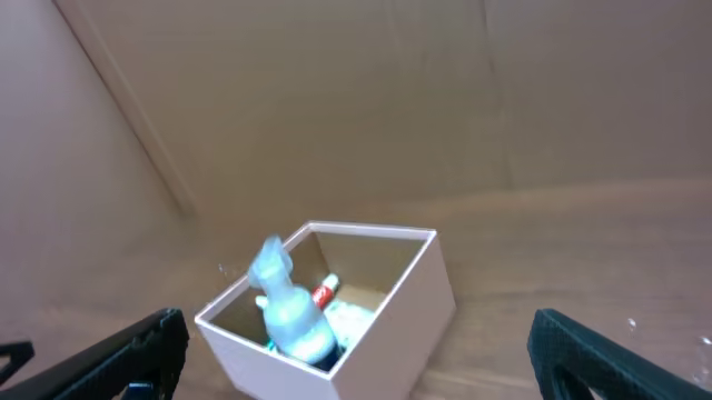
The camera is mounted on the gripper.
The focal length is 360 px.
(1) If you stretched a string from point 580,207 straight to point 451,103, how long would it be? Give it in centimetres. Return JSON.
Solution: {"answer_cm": 24.7}
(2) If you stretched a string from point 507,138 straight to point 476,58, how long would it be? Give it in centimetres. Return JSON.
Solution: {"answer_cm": 13.7}
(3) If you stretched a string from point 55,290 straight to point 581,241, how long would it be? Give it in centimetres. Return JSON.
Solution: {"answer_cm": 106.4}
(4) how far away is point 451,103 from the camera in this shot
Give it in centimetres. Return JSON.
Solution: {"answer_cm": 58.9}
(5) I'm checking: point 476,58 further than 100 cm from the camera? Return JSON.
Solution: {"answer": false}
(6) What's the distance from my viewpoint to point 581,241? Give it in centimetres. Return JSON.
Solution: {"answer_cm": 44.6}
